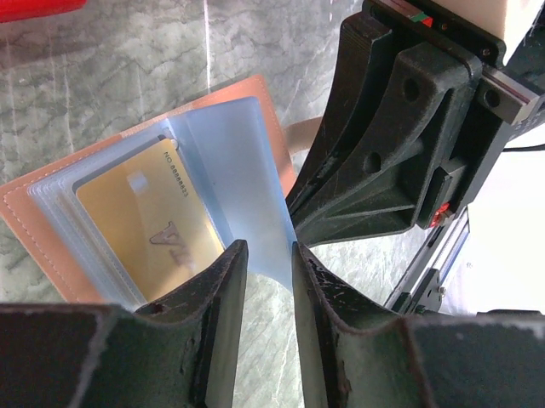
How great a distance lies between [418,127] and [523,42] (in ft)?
0.211

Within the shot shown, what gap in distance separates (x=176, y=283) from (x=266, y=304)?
9.5cm

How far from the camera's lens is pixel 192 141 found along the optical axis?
0.173m

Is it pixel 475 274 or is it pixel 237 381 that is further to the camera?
pixel 475 274

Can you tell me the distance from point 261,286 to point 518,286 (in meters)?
0.620

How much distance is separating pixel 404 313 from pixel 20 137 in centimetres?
43.1

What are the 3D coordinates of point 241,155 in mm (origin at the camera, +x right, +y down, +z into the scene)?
(-14, -23, 152)

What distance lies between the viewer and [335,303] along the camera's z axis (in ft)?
0.271

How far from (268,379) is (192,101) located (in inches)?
7.98

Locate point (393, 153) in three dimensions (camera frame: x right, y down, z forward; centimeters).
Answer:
(4.7, -2.0, 12.7)

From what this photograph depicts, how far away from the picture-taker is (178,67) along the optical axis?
18.0 cm

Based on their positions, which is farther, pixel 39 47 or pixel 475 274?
pixel 475 274

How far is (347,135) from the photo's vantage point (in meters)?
0.150

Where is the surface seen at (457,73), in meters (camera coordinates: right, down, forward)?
(0.060, -0.043, 0.106)

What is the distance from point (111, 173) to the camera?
5.44 inches

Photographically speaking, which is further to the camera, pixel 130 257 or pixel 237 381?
pixel 237 381

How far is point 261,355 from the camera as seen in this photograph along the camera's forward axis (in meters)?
0.241

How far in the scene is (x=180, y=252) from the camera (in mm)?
166

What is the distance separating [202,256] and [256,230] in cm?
3.4

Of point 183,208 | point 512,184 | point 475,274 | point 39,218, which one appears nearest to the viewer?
point 39,218

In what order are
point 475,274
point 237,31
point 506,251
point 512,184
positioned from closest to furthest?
point 237,31
point 512,184
point 506,251
point 475,274

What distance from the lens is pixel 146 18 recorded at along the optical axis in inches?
6.49

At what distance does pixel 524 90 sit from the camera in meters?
0.103
